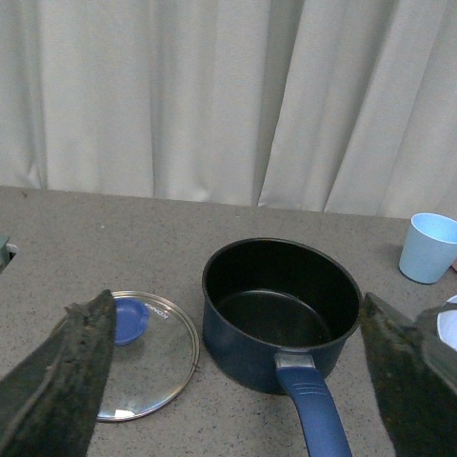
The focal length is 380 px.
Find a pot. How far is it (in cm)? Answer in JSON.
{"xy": [283, 304], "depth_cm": 49.1}
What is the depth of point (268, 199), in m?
0.704
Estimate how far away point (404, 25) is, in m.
0.525
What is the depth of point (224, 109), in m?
0.613
